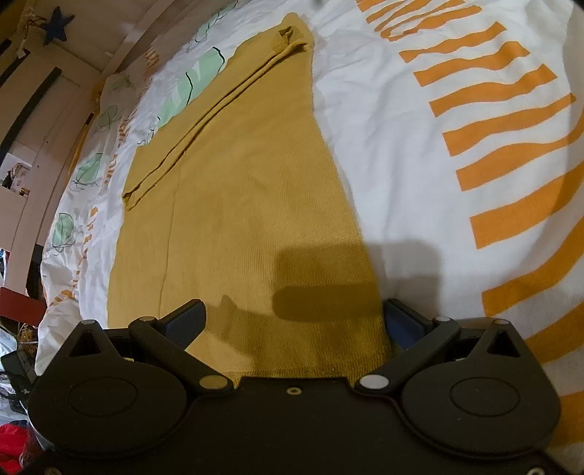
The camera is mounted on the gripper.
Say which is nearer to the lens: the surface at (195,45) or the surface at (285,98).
The surface at (285,98)
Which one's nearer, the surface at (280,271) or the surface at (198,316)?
The surface at (198,316)
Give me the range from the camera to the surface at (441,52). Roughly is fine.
Approx. 13cm
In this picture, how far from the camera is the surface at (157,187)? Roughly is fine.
Approx. 33cm
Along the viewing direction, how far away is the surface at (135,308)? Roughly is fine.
Approx. 26cm
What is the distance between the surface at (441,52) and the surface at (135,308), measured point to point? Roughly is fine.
Approx. 37cm
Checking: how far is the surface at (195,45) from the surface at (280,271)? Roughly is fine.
Approx. 81cm
